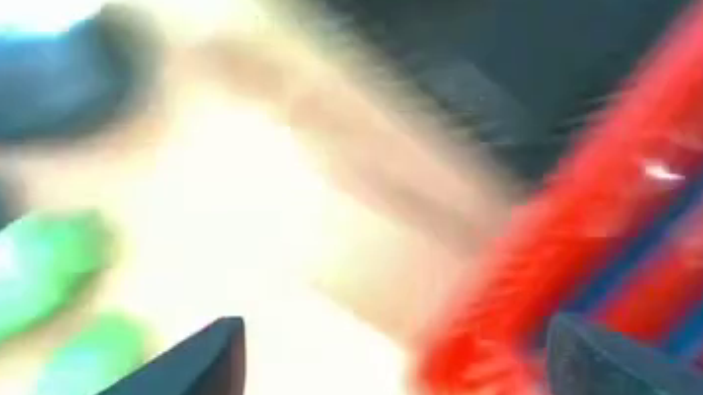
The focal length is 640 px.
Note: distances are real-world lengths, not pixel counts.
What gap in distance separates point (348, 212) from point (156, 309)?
0.085 m

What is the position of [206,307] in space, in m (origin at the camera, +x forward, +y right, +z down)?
(0.240, -0.055, 0.041)

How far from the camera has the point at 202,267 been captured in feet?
0.790

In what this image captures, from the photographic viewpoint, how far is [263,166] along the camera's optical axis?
23.6 cm

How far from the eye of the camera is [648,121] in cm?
15.5

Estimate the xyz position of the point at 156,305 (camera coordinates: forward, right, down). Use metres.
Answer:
(0.245, -0.075, 0.042)

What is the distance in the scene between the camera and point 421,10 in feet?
0.715

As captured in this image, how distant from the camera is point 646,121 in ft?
0.507

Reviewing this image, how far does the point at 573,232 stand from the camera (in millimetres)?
199

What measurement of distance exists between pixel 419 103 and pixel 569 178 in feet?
0.250

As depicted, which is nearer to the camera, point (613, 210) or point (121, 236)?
point (613, 210)

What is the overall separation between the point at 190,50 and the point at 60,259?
0.303 feet

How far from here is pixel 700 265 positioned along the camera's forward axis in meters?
0.193

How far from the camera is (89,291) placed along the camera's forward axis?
253 millimetres

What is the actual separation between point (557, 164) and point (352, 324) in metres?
0.088

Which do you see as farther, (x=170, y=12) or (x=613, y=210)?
(x=170, y=12)

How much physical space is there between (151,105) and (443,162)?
11.3 cm

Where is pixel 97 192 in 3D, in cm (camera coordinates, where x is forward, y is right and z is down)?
(25.2, -9.9, -0.2)

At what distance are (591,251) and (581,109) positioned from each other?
4.5 cm

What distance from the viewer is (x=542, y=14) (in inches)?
8.26
